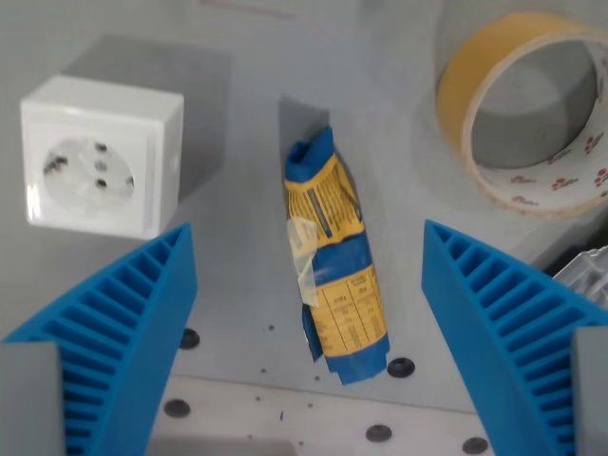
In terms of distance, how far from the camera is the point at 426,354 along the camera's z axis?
371 millimetres

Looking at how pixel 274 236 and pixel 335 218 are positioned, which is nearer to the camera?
pixel 335 218

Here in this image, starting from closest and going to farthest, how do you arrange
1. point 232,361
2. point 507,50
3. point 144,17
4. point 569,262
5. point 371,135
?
1. point 507,50
2. point 144,17
3. point 371,135
4. point 569,262
5. point 232,361

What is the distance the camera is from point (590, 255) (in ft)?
1.05

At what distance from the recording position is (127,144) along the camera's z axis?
0.833ft

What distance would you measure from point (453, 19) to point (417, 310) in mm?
169

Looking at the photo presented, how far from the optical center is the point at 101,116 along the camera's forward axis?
25.1 centimetres

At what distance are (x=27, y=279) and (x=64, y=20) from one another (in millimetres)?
152

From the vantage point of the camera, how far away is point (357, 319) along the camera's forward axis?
32.5 centimetres

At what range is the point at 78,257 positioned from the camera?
332mm

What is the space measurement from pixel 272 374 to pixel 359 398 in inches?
2.44

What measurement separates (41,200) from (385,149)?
0.17 metres

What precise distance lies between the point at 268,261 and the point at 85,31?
15.2 cm

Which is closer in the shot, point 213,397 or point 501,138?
point 501,138

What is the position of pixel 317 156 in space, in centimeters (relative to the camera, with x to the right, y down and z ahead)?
(0.5, -3.8, 27.7)

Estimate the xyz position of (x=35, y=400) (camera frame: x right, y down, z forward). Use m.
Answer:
(-0.040, 0.025, 0.086)

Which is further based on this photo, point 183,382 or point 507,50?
point 183,382

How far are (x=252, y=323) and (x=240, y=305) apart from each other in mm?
15

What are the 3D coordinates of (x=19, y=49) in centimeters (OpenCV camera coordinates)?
(-13.8, -8.8, 27.8)

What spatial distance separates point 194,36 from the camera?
276 mm

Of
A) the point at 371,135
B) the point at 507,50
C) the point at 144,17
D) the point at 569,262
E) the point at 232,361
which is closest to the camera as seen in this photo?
the point at 507,50

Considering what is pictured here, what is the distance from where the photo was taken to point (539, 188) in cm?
28.6

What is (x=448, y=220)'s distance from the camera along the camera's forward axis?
12.81 inches
